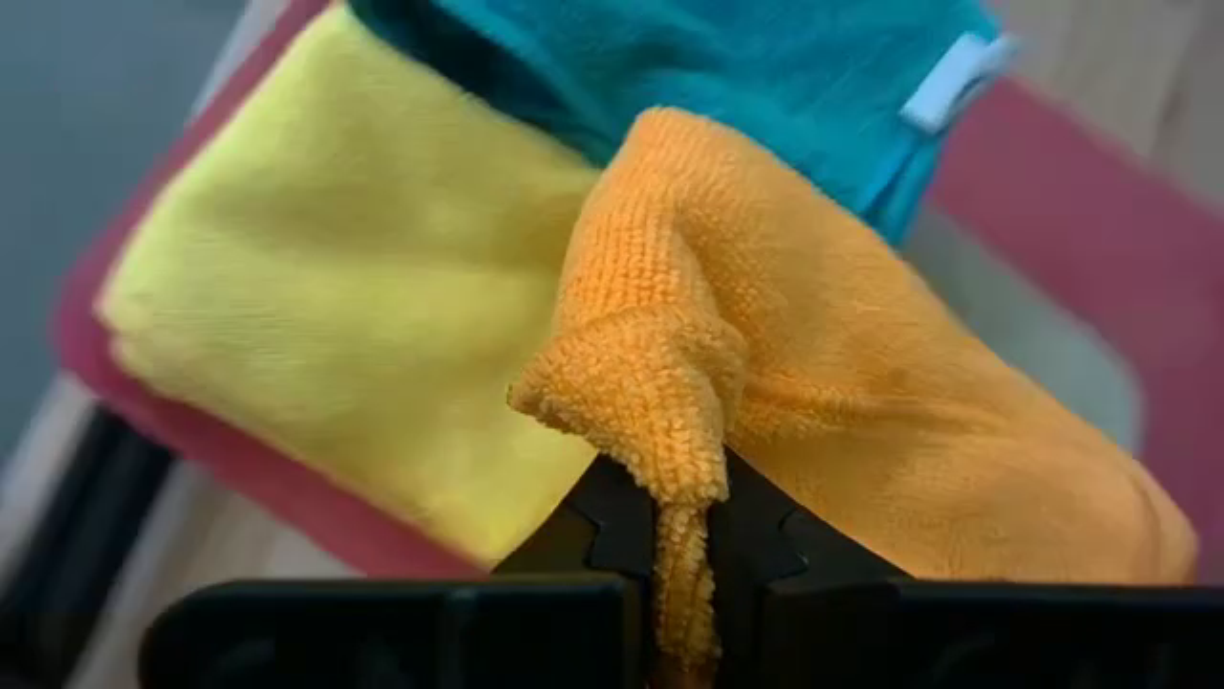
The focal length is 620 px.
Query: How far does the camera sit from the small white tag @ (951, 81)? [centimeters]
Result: approximately 16 cm
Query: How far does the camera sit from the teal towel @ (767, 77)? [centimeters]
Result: approximately 16 cm
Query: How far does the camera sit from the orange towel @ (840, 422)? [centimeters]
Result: approximately 13 cm
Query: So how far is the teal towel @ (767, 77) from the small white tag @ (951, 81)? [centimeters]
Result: approximately 5 cm
